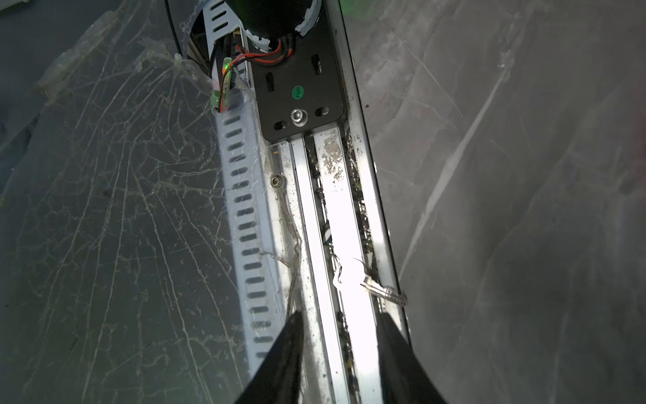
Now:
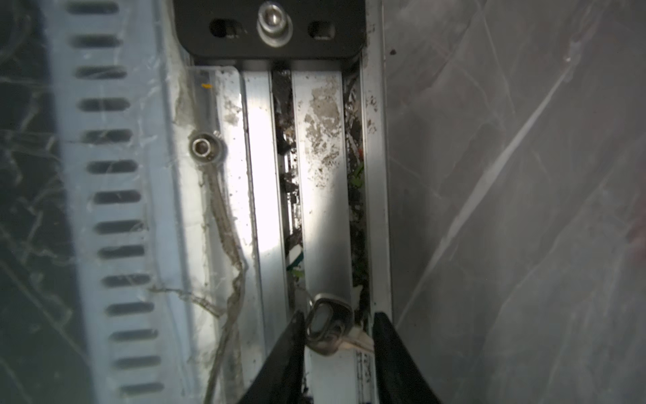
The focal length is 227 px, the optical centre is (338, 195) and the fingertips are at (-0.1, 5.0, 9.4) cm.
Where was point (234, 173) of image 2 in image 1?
[290, 191]
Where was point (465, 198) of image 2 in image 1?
[435, 182]
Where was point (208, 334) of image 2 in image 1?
[285, 278]
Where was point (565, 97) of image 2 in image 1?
[507, 92]
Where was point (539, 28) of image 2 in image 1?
[469, 55]
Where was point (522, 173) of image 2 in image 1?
[480, 156]
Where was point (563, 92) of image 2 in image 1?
[504, 89]
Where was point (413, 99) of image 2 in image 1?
[384, 128]
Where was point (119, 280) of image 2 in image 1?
[248, 251]
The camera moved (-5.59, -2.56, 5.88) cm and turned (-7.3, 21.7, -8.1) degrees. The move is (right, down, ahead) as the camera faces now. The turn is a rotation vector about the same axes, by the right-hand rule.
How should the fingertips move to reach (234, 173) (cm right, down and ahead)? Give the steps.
Match in image 1: (290, 191)
Lens distortion: small
Corrected for the turn = (290, 191) rotated by (7.3, -21.7, 8.1) degrees = (189, 143)
Parallax in x = 189 - 234 = -45 px
Pixels from centre = 189 - 338 = -149 px
Depth = (focal length * move right - pixels from centre * move ahead) / parallax = (227 * (-5.59) - (-149) * 5.88) / (-45) = (-1268.93 - (-876.12)) / (-45) = -392.81 / (-45) = 8.7 cm
Right of the camera = (x - centre x) * depth / focal length = (234 - 338) * 8.7 / 227 = -4.0 cm
Down from the camera = (y - centre y) * depth / focal length = (173 - 195) * 8.7 / 227 = -0.8 cm
Offset = (right, down, depth) - fingertips = (-4.0, -0.8, 8.7) - (-0.1, 5.0, 9.4) = (-3.9, -5.8, -0.7) cm
Between the fingers? no
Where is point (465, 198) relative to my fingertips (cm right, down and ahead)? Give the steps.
Match in image 1: (435, 182)
Lens distortion: small
Corrected for the turn = (435, 182) rotated by (7.3, -21.7, 8.1) degrees = (347, 162)
Parallax in x = 347 - 465 = -118 px
Pixels from centre = 347 - 338 = 9 px
Depth = (focal length * move right - pixels from centre * move ahead) / parallax = (227 * (-5.59) - 9 * 5.88) / (-118) = (-1268.93 - 52.92) / (-118) = -1321.85 / (-118) = 11.2 cm
Right of the camera = (x - centre x) * depth / focal length = (465 - 338) * 11.2 / 227 = 6.3 cm
Down from the camera = (y - centre y) * depth / focal length = (198 - 195) * 11.2 / 227 = 0.1 cm
Offset = (right, down, depth) - fingertips = (6.3, 0.1, 11.2) - (-0.1, 5.0, 9.4) = (6.4, -4.9, 1.8) cm
Between the fingers? no
